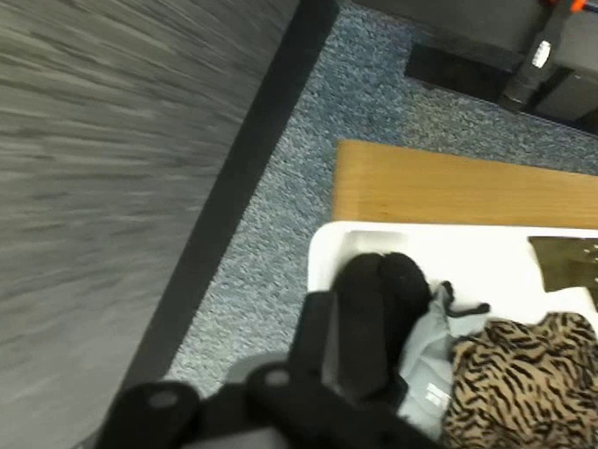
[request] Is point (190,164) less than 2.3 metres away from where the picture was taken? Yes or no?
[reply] yes
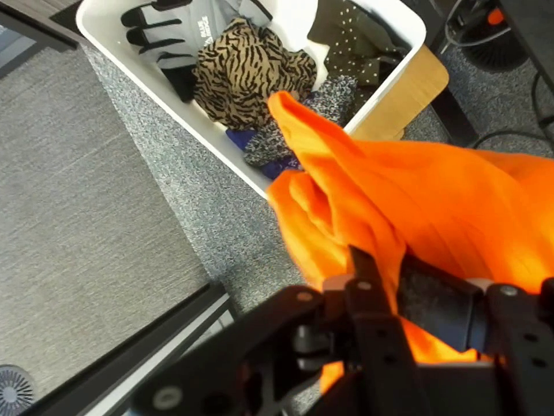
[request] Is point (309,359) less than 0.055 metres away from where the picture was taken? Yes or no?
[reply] no
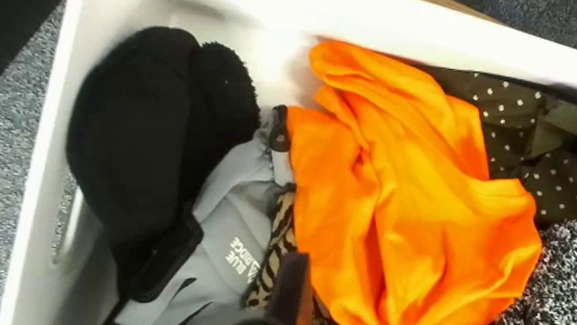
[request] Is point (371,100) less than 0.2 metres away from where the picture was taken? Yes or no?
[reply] no
